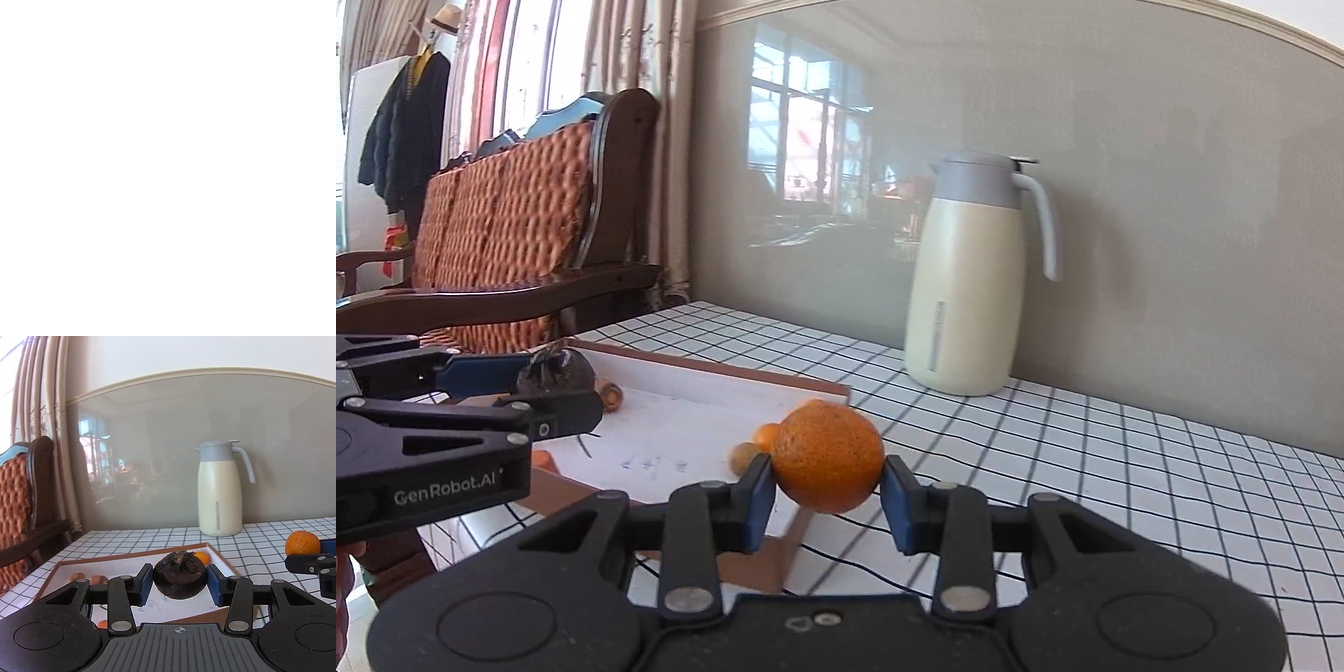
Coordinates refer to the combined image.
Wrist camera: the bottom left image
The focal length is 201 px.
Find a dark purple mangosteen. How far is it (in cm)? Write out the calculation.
Position in the image: (179, 575)
Edge pixels: (160, 592), (200, 560)
Span in the image = √((200 − 160)² + (592 − 560)²) = 51 px
Physical span ≈ 3.8 cm
Depth = focal length × physical span ÷ span in the image = 201 × 3.8 ÷ 51 = 15.0 cm
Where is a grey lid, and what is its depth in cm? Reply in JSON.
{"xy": [217, 452], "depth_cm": 52.5}
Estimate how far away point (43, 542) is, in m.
0.539
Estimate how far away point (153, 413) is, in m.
0.638
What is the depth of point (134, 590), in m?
0.097
